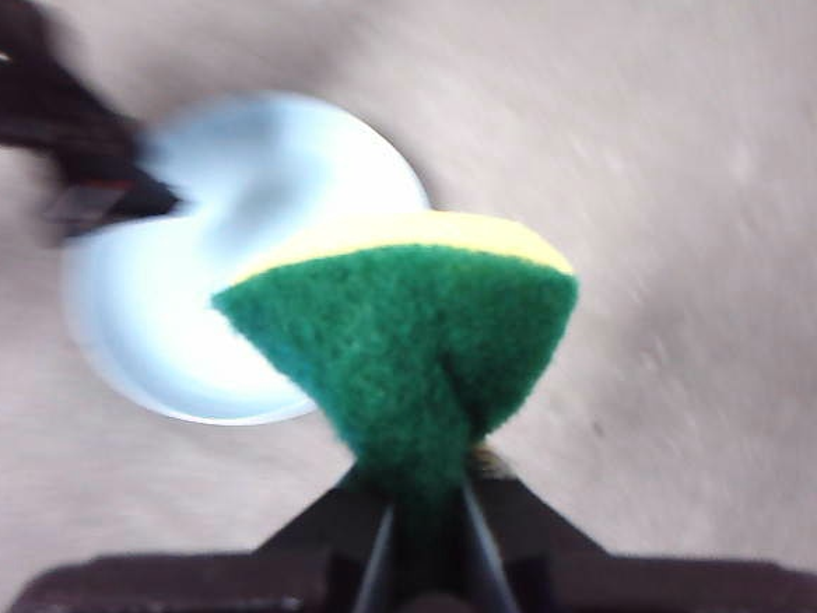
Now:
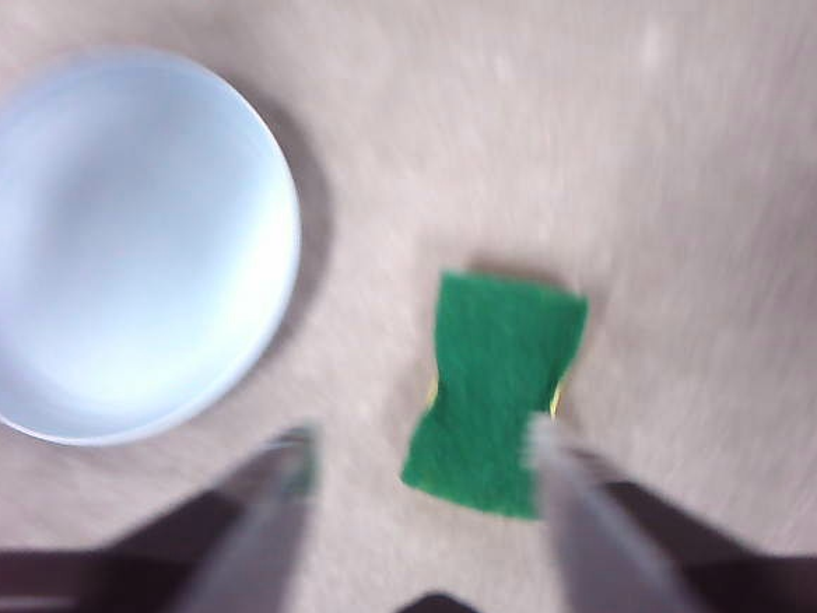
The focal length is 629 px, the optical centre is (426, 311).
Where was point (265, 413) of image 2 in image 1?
hidden
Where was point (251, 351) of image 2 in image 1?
hidden
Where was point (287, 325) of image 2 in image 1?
hidden
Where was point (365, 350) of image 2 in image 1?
hidden
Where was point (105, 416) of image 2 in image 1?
[223, 401]
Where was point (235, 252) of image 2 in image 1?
hidden
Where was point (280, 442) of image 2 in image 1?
on the gripper
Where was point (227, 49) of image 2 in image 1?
[375, 107]
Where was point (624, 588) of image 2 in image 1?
on the gripper
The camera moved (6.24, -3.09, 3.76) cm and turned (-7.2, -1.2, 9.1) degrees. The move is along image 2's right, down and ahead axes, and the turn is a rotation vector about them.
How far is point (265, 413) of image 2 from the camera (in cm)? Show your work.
Match in image 1: hidden, so can't triangulate
Depth by eye: about 32.3 cm
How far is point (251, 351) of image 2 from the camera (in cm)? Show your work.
Match in image 1: hidden, so can't triangulate
Depth by eye: about 30.9 cm
